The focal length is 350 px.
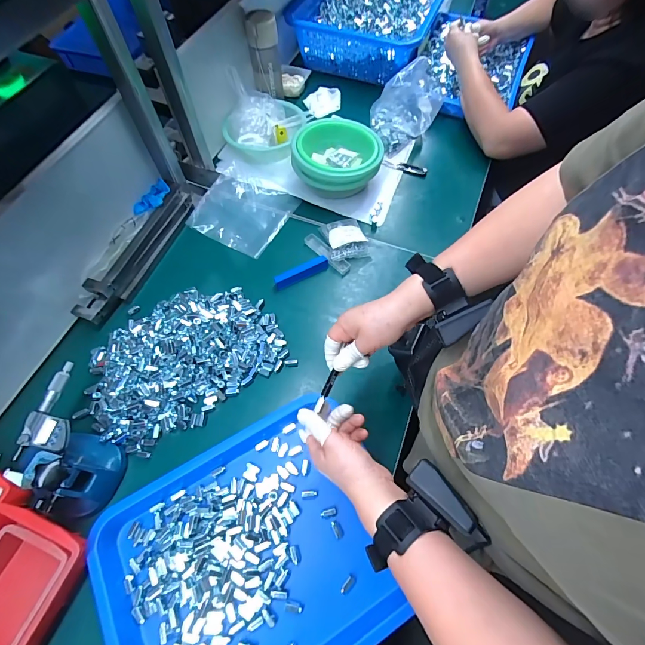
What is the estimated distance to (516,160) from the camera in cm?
79.5

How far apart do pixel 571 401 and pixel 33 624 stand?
1.967 feet

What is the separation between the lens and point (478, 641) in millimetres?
252

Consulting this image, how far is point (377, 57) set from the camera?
0.876 metres

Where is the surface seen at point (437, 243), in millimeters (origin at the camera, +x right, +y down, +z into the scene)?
(237, -162, 718)

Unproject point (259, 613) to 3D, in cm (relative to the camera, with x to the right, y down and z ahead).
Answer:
(-8.0, 36.7, 43.9)

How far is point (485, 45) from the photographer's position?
89.0 cm

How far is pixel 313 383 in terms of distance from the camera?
591 millimetres

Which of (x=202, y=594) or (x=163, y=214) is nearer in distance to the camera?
(x=202, y=594)

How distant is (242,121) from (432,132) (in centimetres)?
45.5

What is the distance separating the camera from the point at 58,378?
490mm

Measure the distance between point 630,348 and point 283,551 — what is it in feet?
1.527

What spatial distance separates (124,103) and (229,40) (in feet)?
0.921

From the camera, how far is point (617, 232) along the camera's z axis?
0.203m

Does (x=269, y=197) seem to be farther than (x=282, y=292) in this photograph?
Yes

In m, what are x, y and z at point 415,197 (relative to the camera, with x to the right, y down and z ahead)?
(0.207, -0.279, 0.776)

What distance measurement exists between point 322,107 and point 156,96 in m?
0.425

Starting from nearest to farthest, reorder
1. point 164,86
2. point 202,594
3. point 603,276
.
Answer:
point 603,276 < point 202,594 < point 164,86

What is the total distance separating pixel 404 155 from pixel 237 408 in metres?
0.691

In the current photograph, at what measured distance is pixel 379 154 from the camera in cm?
72.4

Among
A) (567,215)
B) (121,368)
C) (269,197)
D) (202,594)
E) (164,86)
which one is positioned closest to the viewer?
(567,215)

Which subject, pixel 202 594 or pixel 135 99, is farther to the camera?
pixel 135 99

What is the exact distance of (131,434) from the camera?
54.0cm
